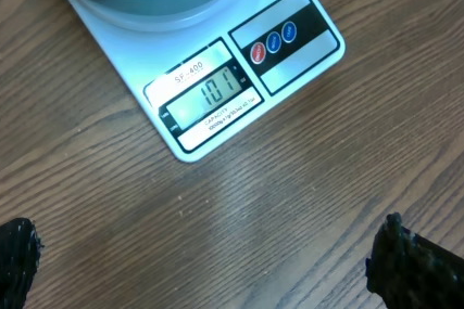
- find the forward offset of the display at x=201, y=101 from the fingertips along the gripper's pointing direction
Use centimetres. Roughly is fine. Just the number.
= 15
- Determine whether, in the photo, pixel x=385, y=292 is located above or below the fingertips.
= below
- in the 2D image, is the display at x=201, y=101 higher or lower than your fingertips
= higher
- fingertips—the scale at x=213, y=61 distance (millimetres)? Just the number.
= 169
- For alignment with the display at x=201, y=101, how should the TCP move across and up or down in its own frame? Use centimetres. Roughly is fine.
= left: 1 / down: 3
